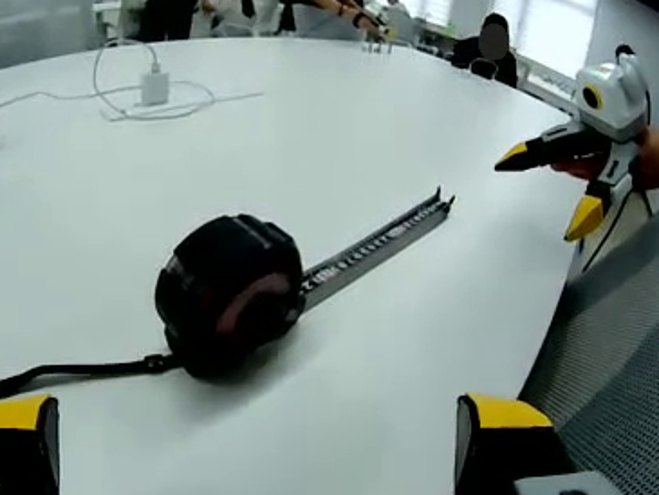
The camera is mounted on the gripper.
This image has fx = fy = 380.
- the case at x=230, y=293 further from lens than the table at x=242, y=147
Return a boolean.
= False
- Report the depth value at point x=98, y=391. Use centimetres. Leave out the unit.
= 18.3
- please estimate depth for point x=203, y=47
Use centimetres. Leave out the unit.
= 98.8
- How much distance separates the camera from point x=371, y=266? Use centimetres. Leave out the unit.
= 32.6
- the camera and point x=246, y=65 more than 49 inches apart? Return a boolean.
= False
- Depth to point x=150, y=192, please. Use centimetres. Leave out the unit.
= 35.0
